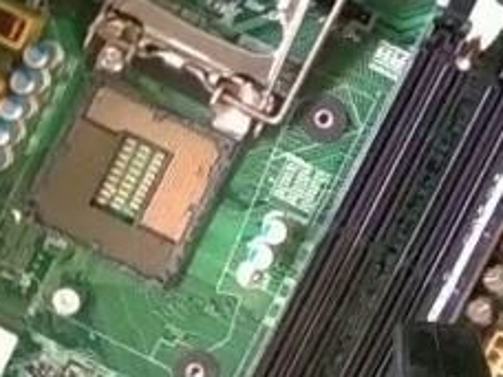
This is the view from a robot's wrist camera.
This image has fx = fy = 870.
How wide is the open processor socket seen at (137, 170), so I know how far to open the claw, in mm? 40 millimeters
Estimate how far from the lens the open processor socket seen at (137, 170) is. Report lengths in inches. 8.9 inches
